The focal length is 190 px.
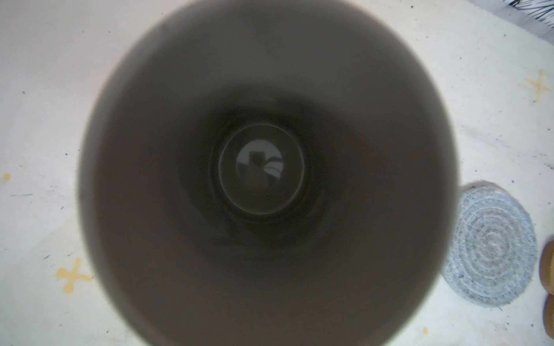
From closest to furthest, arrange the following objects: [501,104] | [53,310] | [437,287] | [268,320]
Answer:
1. [268,320]
2. [53,310]
3. [437,287]
4. [501,104]

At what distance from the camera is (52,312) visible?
0.14m

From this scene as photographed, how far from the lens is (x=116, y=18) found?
0.16 metres

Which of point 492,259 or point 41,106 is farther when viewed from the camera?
point 492,259

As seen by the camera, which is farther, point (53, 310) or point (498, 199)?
point (498, 199)

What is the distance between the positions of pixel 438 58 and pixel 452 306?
22.3 centimetres

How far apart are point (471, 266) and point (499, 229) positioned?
1.73 inches

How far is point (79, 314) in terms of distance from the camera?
143 millimetres

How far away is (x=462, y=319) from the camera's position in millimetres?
182

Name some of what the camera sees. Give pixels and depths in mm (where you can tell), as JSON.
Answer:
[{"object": "grey mug", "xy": [261, 171]}, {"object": "woven coaster", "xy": [491, 248], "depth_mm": 183}]

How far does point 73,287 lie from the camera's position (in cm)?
14.3

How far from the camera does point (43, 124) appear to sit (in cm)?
14.6

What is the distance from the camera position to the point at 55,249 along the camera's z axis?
5.62 inches

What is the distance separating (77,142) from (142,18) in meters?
0.10

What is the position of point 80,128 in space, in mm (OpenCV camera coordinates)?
(-145, -27, 149)

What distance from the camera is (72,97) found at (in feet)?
0.49

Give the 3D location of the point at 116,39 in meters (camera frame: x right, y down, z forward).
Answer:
(-0.123, -0.095, 0.155)

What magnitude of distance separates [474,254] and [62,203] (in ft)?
1.15
